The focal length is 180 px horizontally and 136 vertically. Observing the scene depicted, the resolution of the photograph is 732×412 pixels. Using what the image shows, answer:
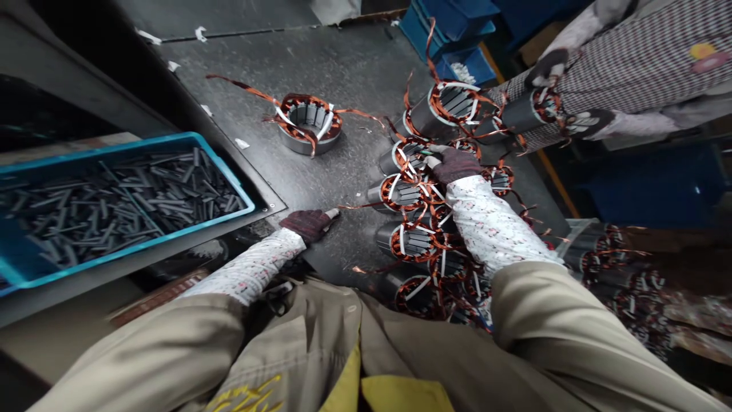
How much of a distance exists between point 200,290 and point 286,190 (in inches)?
11.29

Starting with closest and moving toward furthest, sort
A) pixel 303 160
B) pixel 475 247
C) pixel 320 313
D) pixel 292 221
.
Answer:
pixel 320 313 < pixel 475 247 < pixel 292 221 < pixel 303 160

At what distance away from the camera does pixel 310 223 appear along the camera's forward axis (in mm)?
384

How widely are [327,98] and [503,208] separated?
53.5 cm

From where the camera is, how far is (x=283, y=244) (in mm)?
352

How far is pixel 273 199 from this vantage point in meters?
0.41

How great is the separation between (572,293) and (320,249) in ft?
1.37

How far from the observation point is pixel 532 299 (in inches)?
7.86

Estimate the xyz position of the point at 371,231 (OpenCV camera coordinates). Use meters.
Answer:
(0.022, 0.089, 0.491)

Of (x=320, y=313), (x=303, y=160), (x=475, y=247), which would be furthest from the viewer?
(x=303, y=160)

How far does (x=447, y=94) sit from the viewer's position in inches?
15.67

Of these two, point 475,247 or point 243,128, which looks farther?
point 243,128

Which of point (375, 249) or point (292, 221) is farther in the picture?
point (375, 249)

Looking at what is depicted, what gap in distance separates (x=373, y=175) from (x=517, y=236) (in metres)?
0.35

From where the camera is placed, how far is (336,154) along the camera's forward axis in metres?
0.47

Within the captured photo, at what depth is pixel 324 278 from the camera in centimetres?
45.2

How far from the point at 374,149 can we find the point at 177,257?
1.14 metres

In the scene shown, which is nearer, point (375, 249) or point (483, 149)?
point (375, 249)

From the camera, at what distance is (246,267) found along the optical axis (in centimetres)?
27.1

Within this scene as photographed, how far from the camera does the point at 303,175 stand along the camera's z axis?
441mm

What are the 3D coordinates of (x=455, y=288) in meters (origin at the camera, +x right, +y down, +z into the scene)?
(0.235, 0.275, 0.455)

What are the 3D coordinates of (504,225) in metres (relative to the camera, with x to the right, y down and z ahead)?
(0.231, 0.039, 0.292)

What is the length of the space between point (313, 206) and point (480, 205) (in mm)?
362
